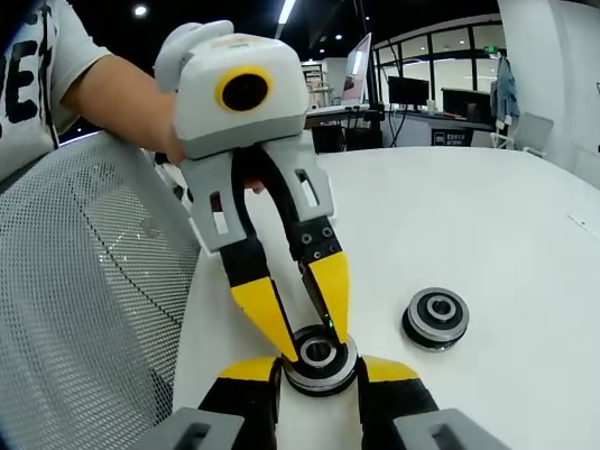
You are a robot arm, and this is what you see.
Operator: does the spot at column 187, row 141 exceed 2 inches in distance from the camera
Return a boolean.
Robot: true
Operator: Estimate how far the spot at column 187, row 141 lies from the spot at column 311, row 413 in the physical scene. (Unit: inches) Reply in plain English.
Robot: Around 6.3 inches, point to point.
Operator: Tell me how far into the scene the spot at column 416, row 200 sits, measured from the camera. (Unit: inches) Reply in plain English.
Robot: Roughly 11.8 inches.
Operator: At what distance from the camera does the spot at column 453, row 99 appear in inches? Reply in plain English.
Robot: Looks like 94.6 inches.
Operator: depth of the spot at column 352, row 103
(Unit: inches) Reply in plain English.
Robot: That's 26.9 inches.
